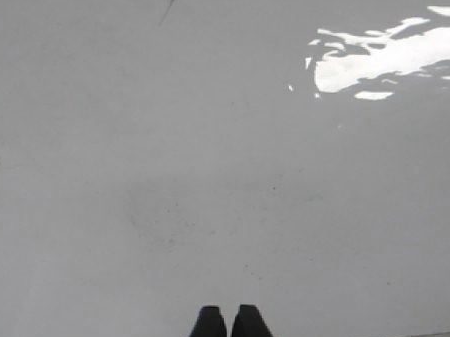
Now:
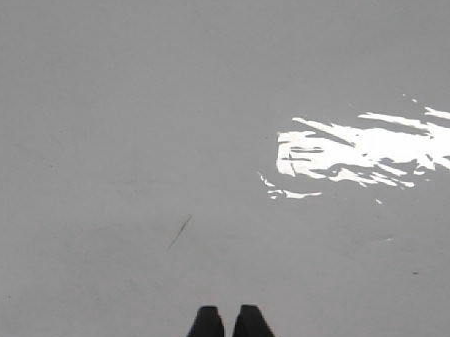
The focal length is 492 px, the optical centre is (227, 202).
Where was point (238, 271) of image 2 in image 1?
[243, 29]
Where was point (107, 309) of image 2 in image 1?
[99, 100]
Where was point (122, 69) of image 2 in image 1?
out of view
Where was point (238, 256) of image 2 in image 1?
[241, 12]
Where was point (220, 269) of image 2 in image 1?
[222, 31]
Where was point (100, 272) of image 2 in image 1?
[85, 63]
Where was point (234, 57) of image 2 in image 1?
out of view
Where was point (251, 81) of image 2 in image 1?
out of view
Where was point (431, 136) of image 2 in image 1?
out of view
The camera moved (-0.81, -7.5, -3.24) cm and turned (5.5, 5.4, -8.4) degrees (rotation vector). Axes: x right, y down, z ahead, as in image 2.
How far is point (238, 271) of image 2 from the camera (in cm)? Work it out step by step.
Match in image 1: (243, 29)
Lens distortion: small
Without the rotation = (243, 29) rotated by (-5.5, -5.4, 8.4) degrees = (218, 81)
Disparity in y = 81 − 271 = -190 px
Pixels from centre = 81 − 202 = -121 px
Depth = (focal length × move down − pixels from centre × move ahead) ÷ disparity = (492 × (-7.5) − (-121) × (-3.24)) ÷ (-190) = (-3690 − 392.04) ÷ (-190) = -4082.04 ÷ (-190) = 21.5 cm
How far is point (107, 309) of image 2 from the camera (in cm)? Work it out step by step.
Match in image 1: (99, 100)
Lens distortion: small
Without the rotation = (99, 100) rotated by (-5.5, -5.4, 8.4) degrees = (64, 125)
Disparity in y = 125 − 309 = -184 px
Pixels from centre = 125 − 202 = -77 px
Depth = (focal length × move down − pixels from centre × move ahead) ÷ disparity = (492 × (-7.5) − (-77) × (-3.24)) ÷ (-184) = (-3690 − 249.48) ÷ (-184) = -3939.48 ÷ (-184) = 21.4 cm
